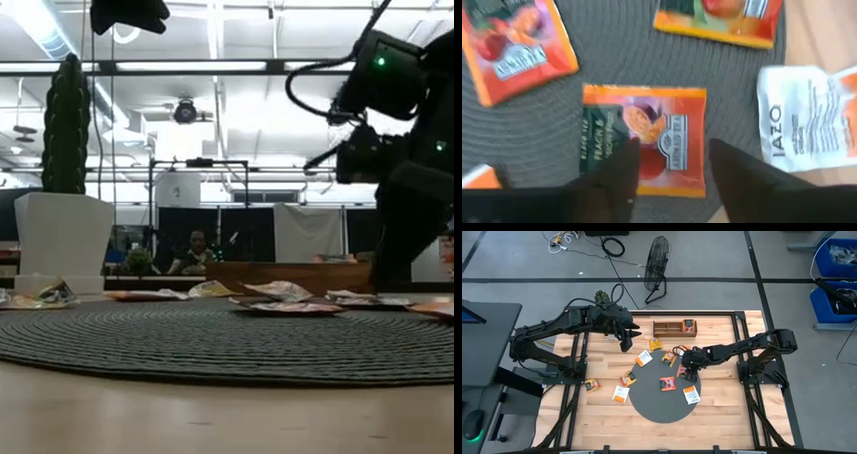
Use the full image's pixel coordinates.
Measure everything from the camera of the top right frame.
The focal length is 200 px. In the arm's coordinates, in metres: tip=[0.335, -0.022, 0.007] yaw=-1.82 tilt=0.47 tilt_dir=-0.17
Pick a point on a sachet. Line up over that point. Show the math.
Sachet: at (644, 139)
Where the gripper would land: (676, 145)
Error right in the picture ≈ -0.018 m
Error up in the picture ≈ 0.004 m
Picture right, in the arm's axes = (cos(yaw), sin(yaw)) = (cos(-1.82), sin(-1.82)) = (-0.247, -0.969)
Picture up, in the arm's axes = (-sin(yaw), cos(yaw)) = (0.969, -0.247)
Move = error right · picture right + error up · picture up = -0.018 · (-0.247, -0.969) + 0.004 · (0.969, -0.247) = (0.008, 0.016) m
Target = tip + move = (0.335, -0.022) + (0.008, 0.016) = (0.343, -0.006) m
Length of the move = √(0.008² + 0.016²) = 0.018 m
Lined up before moving (within 0.02 m)? 0.018 < 0.02, so yes
